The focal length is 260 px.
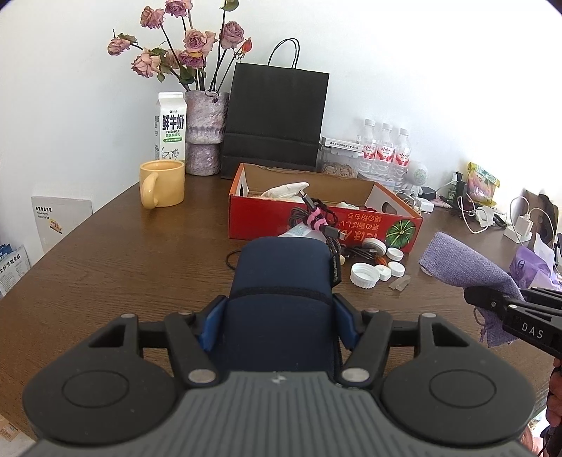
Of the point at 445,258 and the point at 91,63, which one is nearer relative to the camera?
the point at 445,258

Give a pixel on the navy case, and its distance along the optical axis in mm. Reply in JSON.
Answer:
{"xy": [281, 277], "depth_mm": 131}

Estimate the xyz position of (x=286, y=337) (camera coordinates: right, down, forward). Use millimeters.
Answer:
(3, 45, 109)

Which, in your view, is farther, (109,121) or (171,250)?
(109,121)

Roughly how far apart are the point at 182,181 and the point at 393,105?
2.256 feet

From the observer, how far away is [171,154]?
625mm

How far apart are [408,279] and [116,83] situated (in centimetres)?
99.9

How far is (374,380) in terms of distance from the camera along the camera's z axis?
0.058 meters

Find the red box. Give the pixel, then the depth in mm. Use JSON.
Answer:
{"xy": [263, 218], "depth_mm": 393}

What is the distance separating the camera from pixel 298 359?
103 millimetres

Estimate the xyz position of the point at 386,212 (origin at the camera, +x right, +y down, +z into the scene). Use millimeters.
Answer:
(234, -50, 537)

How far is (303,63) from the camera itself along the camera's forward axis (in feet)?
2.200

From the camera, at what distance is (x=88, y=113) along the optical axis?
2.263 ft

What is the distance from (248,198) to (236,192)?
40 millimetres

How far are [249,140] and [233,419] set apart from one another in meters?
0.698

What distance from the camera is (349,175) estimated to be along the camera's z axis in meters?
0.709

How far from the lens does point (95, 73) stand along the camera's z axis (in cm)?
62.7

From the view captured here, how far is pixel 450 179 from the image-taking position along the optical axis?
83.3 cm

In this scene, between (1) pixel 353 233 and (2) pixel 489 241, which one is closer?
(1) pixel 353 233
